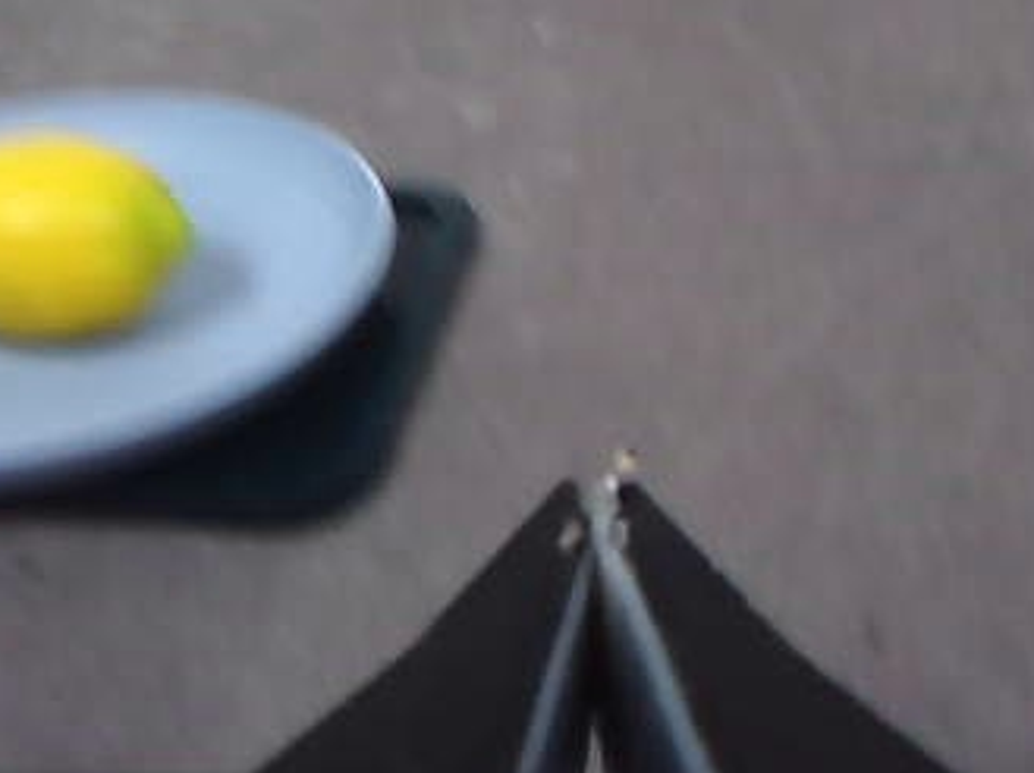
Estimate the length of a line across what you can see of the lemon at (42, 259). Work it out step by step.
True size ~ 5.5 cm
Edge pixels: (42, 136), (42, 340)
Size in the image = 340 - 136 = 204 px
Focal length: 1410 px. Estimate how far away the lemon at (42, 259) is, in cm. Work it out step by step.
Distance = focal length * true size / size in the image = 1410 * 5.5 / 204 = 38.0 cm
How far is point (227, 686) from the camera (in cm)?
30.9
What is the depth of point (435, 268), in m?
0.436
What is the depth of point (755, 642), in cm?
9.8
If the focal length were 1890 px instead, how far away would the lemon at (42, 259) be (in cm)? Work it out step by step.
Distance = focal length * true size / size in the image = 1890 * 5.5 / 204 = 51.0 cm
